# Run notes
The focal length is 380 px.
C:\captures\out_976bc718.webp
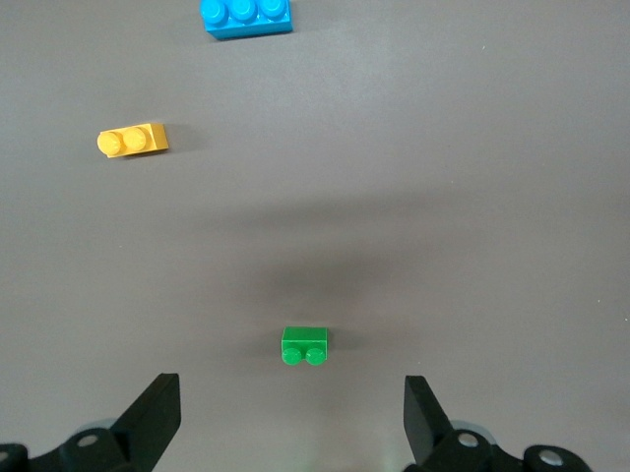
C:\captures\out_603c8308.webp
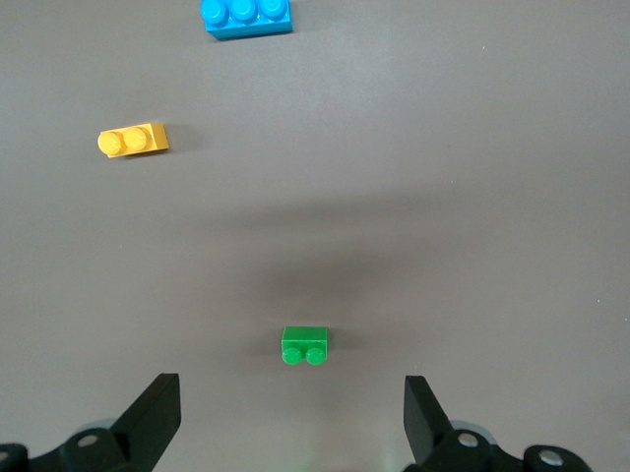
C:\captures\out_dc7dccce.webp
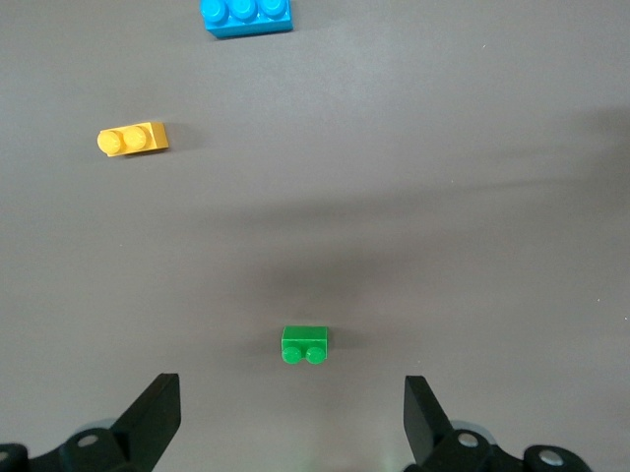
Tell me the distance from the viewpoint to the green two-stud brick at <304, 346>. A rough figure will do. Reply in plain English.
The camera is 52cm from the green two-stud brick at <304, 346>.

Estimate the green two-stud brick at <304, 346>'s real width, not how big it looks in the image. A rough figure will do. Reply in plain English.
Something like 6cm.

